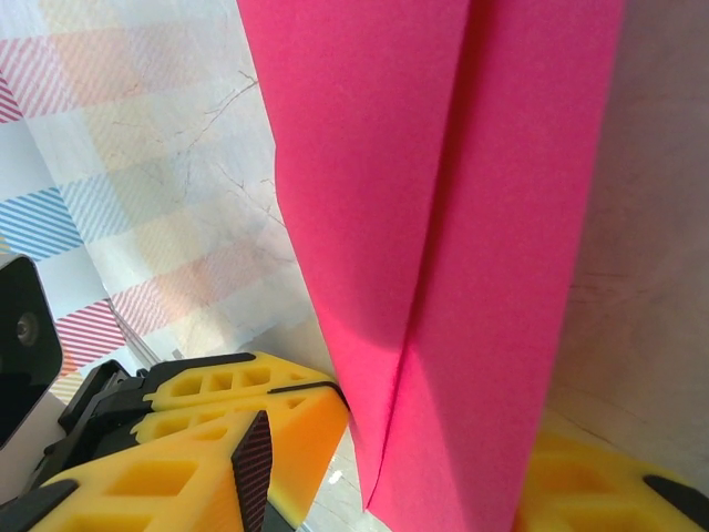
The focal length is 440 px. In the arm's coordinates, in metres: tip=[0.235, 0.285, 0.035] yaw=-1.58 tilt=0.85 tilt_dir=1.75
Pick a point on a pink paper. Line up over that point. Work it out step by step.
Pink paper: at (434, 226)
Spot straight below the gripper: (408, 390)
Error right in the picture: about 0.001 m
Error up in the picture: about 0.043 m
Picture right, in the arm's axes = (cos(yaw), sin(yaw)) = (cos(-1.58), sin(-1.58)) = (-0.009, -1.000)
Picture up, in the arm's axes = (-sin(yaw), cos(yaw)) = (1.000, -0.009)
Move = error right * picture right + error up * picture up = 0.001 * (-0.009, -1.000) + 0.043 * (1.000, -0.009) = (0.043, -0.001) m
Goal = tip + move = (0.235, 0.285) + (0.043, -0.001) = (0.278, 0.284) m
Length of the move = sqrt(0.043^2 + (-0.001)^2) = 0.043 m
Lined up to begin with (within 0.02 m)? 0.043 >= 0.02, so no
